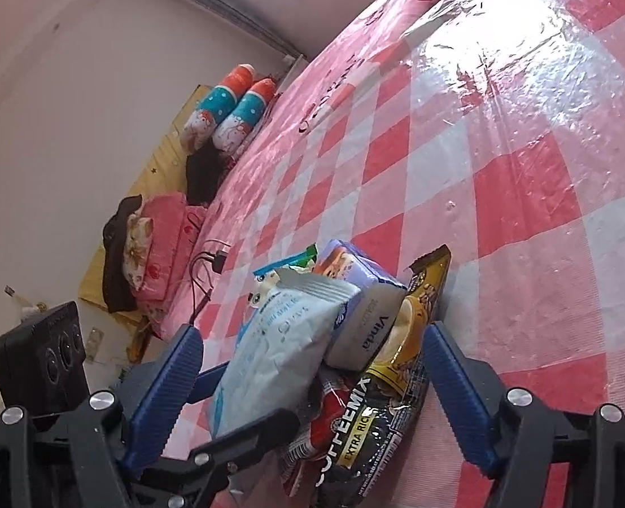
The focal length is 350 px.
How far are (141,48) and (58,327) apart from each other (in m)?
3.104

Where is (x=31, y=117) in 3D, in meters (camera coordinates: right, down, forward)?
(-2.145, -1.000, 1.841)

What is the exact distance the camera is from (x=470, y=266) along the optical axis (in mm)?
155

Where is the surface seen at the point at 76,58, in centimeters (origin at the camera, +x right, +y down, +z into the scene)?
(-195.1, -157.3, 202.5)

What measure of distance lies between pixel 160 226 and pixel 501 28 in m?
1.896

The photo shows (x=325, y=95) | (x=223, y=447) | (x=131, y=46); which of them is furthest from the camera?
(x=131, y=46)

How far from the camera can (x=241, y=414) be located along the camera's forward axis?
16.4cm

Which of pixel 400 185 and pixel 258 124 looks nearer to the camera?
pixel 400 185

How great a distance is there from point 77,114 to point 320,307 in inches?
110.99

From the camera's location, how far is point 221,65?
8.799 ft

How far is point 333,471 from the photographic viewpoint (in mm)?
122

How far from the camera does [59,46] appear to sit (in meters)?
1.927

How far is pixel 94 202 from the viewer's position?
6.933ft

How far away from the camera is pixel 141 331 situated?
2012 millimetres

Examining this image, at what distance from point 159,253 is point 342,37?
150.2cm

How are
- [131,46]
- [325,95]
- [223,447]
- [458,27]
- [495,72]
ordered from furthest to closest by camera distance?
[131,46] → [325,95] → [458,27] → [495,72] → [223,447]

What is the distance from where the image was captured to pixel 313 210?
364 millimetres

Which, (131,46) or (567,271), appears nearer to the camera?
(567,271)

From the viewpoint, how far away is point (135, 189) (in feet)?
7.371

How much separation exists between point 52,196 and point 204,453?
8.514 feet

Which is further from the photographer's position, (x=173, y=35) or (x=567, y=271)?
(x=173, y=35)

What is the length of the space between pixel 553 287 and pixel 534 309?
0.011 meters

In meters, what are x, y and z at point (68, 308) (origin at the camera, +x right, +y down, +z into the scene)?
(-0.153, 0.036, 0.177)
